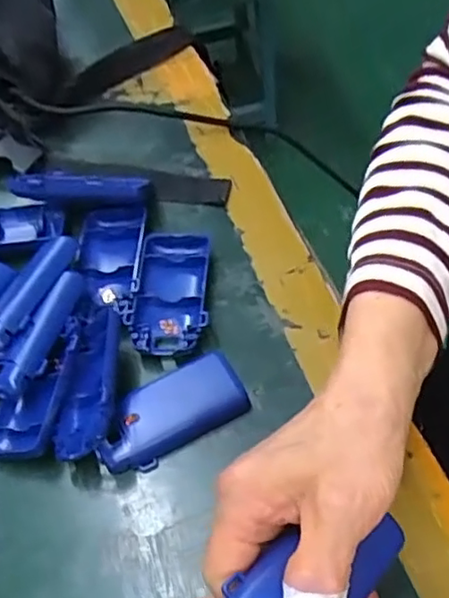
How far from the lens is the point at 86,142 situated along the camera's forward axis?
519mm

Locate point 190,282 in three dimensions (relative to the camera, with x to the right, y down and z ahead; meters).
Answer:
(-0.024, -0.005, 0.422)

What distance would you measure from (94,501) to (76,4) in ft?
1.64

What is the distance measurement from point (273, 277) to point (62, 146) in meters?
0.21

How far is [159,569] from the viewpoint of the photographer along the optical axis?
0.978ft

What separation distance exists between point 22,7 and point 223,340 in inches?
14.10

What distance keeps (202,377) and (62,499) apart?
4.28 inches

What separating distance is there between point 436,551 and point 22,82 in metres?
0.47

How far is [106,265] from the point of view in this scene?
455 mm

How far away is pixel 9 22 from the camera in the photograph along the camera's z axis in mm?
561

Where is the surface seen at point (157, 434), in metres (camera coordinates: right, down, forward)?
(-0.039, 0.081, 0.340)

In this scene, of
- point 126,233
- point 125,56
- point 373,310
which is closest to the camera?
point 373,310

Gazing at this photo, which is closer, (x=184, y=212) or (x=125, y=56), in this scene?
(x=184, y=212)

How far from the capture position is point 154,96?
21.86 inches

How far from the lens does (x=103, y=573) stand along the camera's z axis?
0.30m

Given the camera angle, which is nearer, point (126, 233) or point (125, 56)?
point (126, 233)

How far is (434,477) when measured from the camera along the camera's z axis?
1.044 ft

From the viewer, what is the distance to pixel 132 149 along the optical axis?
1.679ft

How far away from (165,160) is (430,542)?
0.34 meters

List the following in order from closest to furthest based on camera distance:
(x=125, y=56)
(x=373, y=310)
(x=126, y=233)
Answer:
(x=373, y=310)
(x=126, y=233)
(x=125, y=56)

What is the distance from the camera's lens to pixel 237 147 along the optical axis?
1.665 feet

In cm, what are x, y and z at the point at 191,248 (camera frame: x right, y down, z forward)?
(-2.3, -2.8, 43.2)
